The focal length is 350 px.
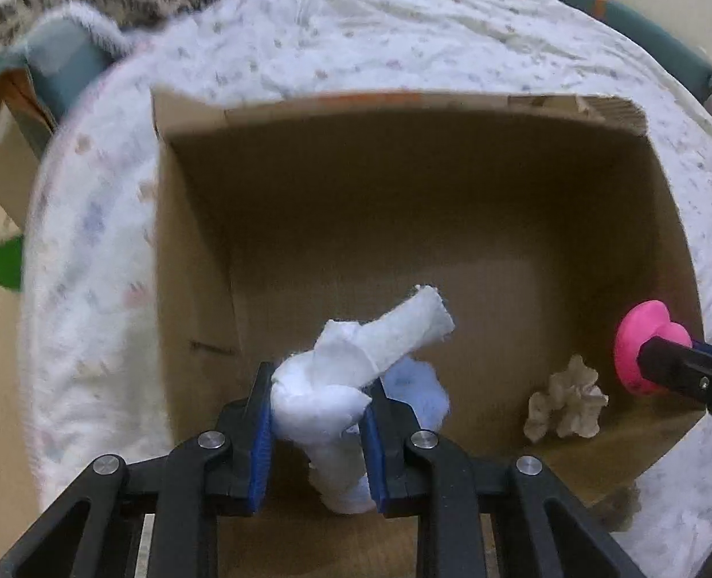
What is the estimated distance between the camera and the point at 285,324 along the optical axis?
0.689ft

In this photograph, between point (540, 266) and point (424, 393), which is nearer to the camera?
point (424, 393)

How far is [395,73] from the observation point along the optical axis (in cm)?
45.8

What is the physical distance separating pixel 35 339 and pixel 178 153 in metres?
0.213

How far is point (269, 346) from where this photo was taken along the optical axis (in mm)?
206

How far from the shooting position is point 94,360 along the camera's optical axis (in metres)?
0.196

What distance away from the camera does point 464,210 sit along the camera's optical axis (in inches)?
9.35

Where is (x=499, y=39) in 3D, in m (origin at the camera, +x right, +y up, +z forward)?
(0.339, 0.549, 0.598)

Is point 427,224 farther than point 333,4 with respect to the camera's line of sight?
No

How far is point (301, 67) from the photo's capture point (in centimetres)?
45.9

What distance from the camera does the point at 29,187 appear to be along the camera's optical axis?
0.471 m

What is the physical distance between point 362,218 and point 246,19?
66.4 centimetres

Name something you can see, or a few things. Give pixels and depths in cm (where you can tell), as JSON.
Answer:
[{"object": "duck", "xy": [630, 337]}, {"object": "knotted white cloth", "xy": [350, 366], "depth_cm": 10.2}, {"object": "open cardboard box", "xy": [436, 188], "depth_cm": 20.9}]

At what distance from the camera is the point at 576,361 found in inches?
7.54

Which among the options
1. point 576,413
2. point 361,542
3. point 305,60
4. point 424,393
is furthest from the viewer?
point 305,60

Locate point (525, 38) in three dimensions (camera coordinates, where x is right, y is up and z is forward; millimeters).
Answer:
(407, 557, 583)

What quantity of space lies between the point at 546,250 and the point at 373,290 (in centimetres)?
14.0

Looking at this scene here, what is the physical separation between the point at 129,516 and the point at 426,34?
77.3 centimetres
